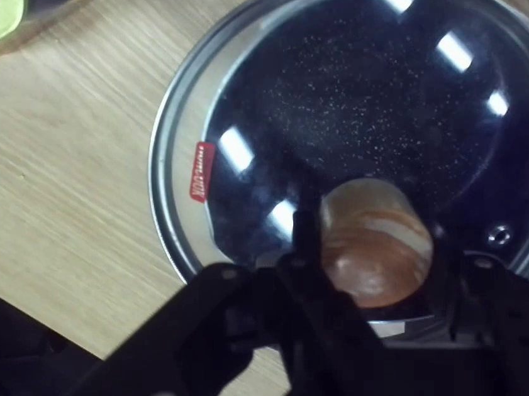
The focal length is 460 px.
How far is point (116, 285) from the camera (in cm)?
35.0
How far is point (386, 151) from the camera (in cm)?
18.3
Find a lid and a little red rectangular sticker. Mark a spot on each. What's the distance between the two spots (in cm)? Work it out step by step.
Lid: pixel (373, 73), depth ~ 17.3 cm
Little red rectangular sticker: pixel (206, 148), depth ~ 17.9 cm
Gap across the image ~ 7.0 cm
Depth gap = 17.9 - 17.3 = 0.6 cm
Straight-line distance = sqrt(gap across the image**2 + depth gap**2) = sqrt(7.0**2 + 0.6**2) = 7.0 cm
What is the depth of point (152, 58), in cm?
26.5
